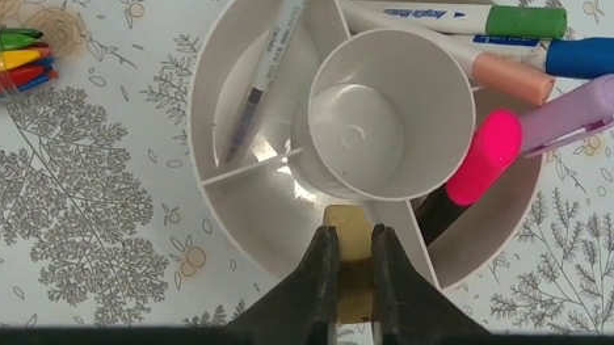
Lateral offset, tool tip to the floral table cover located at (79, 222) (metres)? Left by 0.150 metres.
